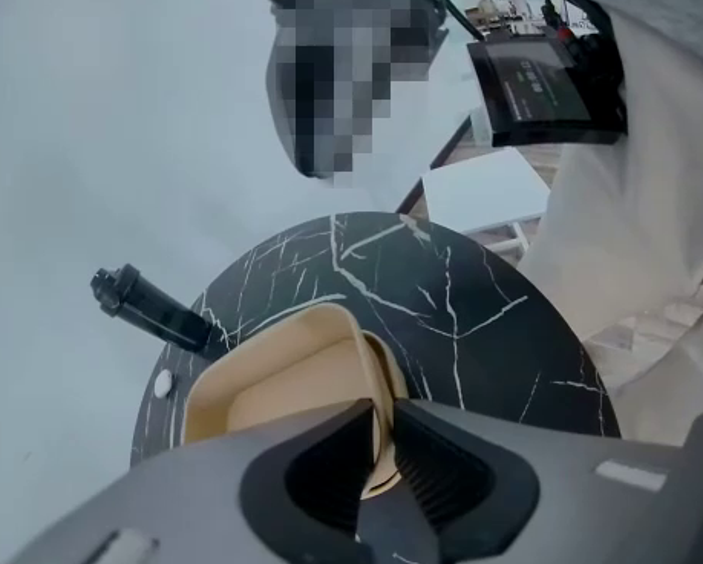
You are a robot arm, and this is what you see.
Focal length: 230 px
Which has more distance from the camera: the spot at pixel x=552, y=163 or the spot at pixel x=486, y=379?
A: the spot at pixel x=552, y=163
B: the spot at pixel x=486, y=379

A

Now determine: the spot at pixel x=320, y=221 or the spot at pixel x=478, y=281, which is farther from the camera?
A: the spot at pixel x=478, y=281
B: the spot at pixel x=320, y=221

B

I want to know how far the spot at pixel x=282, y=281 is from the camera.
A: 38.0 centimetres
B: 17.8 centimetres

A

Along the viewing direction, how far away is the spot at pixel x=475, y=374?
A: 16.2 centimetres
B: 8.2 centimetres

A

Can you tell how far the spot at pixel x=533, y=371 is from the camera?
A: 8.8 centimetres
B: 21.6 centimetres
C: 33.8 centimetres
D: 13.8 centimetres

D

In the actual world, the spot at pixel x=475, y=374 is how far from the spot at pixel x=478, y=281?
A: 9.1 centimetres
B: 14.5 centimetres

A

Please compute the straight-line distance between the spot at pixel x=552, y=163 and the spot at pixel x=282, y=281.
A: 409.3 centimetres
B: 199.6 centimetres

B

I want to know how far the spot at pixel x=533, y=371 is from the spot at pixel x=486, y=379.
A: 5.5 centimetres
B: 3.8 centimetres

B

